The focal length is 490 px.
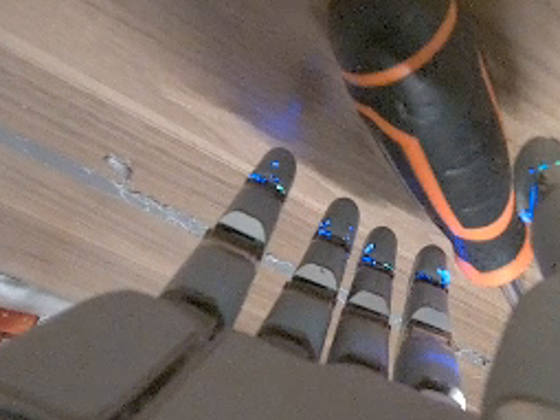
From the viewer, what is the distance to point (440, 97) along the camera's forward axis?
119mm

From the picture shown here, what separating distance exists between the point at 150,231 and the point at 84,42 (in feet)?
0.457

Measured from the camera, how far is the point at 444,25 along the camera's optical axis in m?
0.115

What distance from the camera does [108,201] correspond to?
313 mm

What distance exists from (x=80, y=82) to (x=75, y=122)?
31 mm

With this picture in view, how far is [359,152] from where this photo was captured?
0.652 feet

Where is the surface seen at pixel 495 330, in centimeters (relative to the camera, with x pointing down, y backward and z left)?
(7.0, -28.2, -13.5)

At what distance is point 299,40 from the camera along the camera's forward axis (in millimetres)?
167

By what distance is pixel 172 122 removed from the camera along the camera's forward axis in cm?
22.9

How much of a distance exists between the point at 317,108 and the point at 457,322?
174 millimetres

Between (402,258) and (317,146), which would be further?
(402,258)

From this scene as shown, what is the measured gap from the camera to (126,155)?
0.264m

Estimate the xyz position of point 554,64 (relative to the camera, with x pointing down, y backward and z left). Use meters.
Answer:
(-0.040, -0.135, -0.082)

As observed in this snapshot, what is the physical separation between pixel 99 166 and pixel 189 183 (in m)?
0.050

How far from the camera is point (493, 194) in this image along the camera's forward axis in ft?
0.465

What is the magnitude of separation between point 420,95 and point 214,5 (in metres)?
0.081

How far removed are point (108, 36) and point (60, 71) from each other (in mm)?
39

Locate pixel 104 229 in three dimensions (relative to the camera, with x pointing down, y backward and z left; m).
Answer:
(0.014, -0.352, 0.109)

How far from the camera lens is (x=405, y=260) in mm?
252
